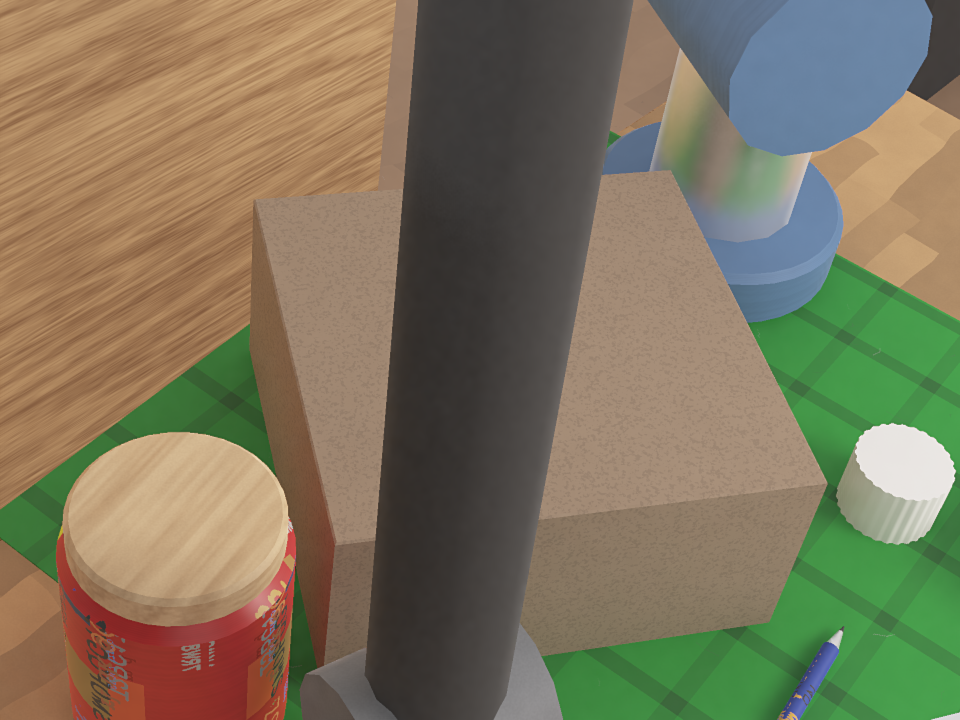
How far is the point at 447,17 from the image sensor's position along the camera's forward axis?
34.1cm

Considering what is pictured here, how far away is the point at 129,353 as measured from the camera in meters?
1.296

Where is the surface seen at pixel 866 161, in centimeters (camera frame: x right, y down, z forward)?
(22.6, -11.6, 95.7)

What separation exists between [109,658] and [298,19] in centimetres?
75.4

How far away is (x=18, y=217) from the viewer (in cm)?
110.8

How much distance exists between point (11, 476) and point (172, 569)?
2.512 feet

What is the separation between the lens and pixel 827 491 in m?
0.771

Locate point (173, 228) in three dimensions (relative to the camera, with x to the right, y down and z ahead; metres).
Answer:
(-0.234, -0.101, 1.250)

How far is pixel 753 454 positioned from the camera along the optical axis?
2.133ft

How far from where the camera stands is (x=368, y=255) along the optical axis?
70.5cm

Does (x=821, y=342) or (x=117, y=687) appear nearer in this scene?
(x=117, y=687)

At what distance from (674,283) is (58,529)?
287mm

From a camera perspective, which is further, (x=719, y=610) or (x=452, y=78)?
(x=719, y=610)

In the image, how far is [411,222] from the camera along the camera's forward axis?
15.20 inches

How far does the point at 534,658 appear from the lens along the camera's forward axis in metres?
0.533

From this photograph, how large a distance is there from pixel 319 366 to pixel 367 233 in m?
0.084

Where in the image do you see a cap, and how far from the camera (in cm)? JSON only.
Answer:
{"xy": [895, 483], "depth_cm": 73.7}

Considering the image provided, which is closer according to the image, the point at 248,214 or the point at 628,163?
the point at 628,163
